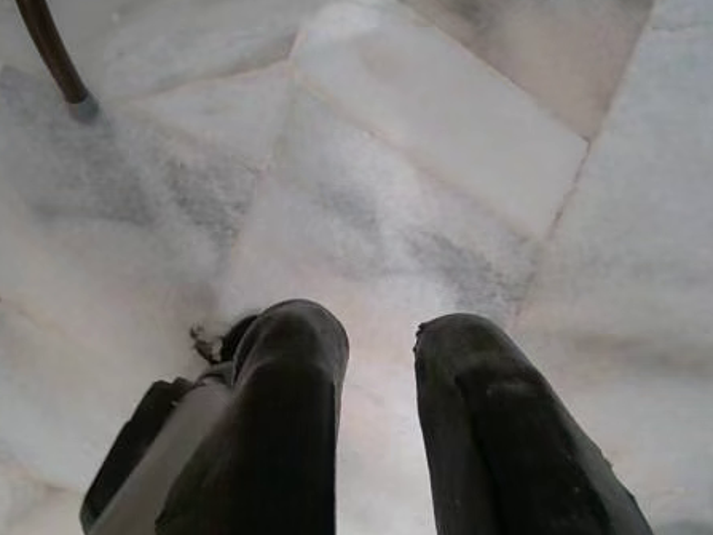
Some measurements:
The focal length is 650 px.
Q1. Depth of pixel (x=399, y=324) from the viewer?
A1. 0.651 meters.

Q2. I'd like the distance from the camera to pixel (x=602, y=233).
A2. 0.676 meters.

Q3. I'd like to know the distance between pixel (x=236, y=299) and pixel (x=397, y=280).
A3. 0.162 meters.

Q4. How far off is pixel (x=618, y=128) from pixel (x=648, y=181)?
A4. 0.063 meters.

